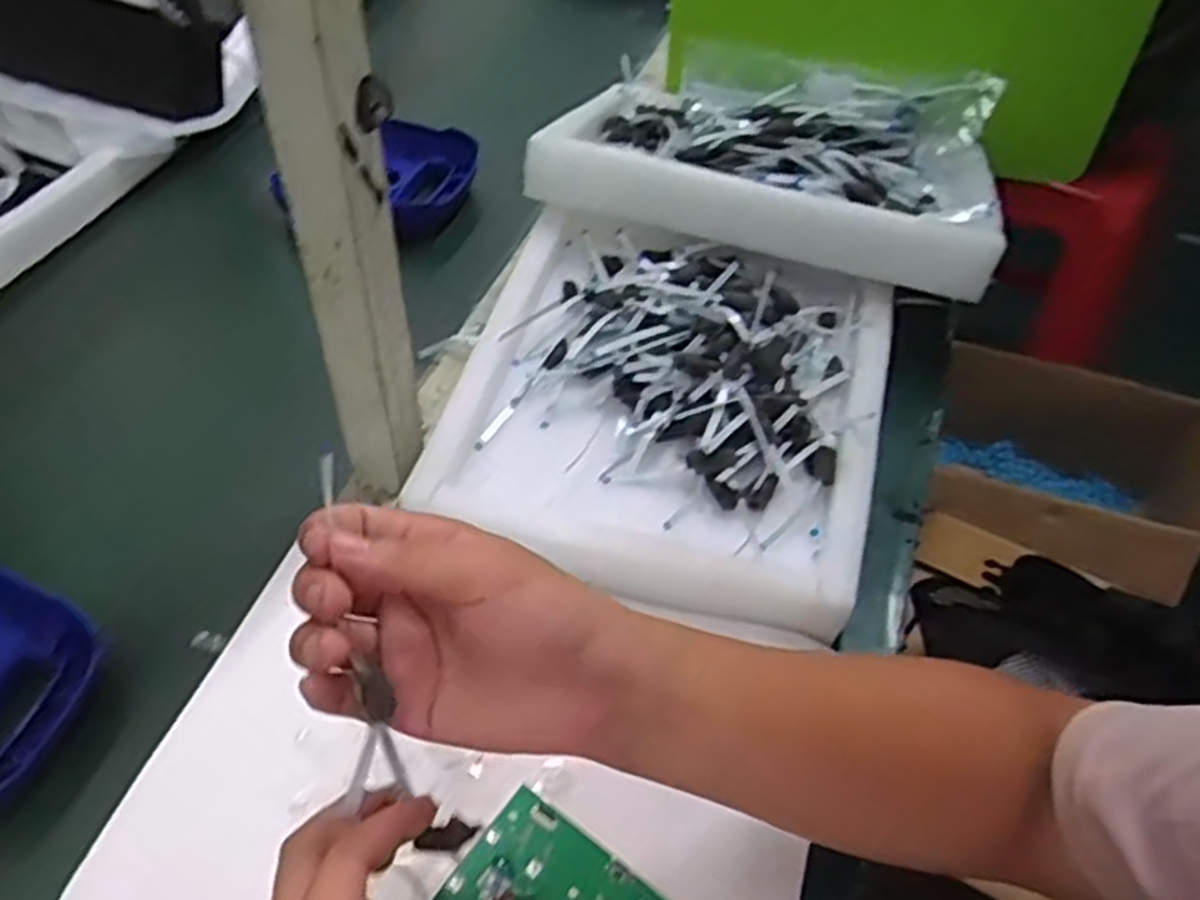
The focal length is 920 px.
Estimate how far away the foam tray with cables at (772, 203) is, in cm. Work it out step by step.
Edges: (525, 148), (998, 197)
True size ≈ 39.7 cm
Apparent size = √((998 − 525)² + (197 − 148)²) = 476 px
Distance = focal length × true size / apparent size = 920 × 39.7 / 476 = 76.7 cm
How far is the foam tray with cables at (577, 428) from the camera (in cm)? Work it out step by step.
Edges: (427, 437), (865, 540)
True size ≈ 32.1 cm
Apparent size = √((865 − 427)² + (540 − 437)²) = 450 px
Distance = focal length × true size / apparent size = 920 × 32.1 / 450 = 65.6 cm
